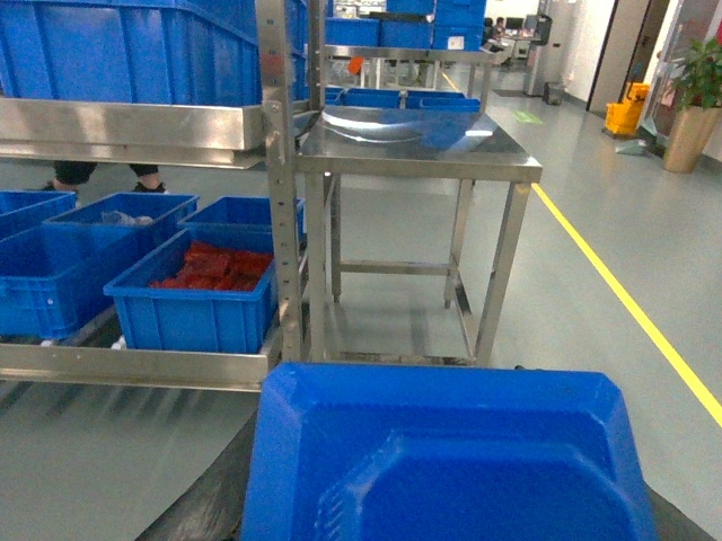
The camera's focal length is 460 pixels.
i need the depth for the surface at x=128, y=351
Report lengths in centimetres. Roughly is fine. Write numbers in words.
One hundred six centimetres.
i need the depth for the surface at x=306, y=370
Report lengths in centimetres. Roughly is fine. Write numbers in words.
Eight centimetres.
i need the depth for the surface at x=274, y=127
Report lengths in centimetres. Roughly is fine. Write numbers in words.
Ninety centimetres.
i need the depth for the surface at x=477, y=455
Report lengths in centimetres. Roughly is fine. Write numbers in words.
Six centimetres.
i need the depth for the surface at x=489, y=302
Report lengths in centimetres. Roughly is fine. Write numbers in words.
One hundred twenty-two centimetres.
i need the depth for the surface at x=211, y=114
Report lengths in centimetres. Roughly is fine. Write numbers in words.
Seventy-six centimetres.
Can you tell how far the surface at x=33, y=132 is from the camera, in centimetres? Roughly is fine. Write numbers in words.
Seventy-seven centimetres.
